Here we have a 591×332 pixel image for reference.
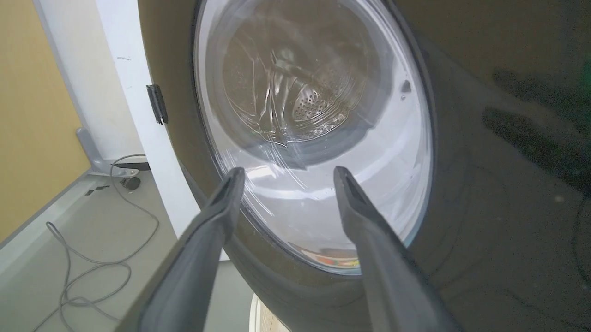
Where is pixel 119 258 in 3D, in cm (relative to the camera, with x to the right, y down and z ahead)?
(-51.2, 29.5, 65.3)

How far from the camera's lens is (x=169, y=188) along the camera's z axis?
475mm

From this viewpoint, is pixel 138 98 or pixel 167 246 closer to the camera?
pixel 138 98

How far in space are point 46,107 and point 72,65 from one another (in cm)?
17.9

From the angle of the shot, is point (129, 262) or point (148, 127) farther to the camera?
point (129, 262)

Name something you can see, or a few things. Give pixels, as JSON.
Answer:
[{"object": "door", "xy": [484, 184]}]

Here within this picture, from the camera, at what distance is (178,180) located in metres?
0.465

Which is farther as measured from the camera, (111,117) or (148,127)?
(111,117)

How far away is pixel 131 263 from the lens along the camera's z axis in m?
0.641

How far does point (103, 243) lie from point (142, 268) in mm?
195

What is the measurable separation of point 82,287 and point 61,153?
50.8cm

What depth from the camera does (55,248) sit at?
0.683 meters

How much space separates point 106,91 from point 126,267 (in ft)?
2.158

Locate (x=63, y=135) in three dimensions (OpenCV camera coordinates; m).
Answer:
(-0.842, -0.088, 0.796)

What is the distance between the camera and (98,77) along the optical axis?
0.817 metres

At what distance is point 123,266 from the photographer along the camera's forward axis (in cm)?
63.2

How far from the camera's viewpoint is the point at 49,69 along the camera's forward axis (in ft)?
2.413

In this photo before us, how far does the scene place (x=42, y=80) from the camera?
0.712 m
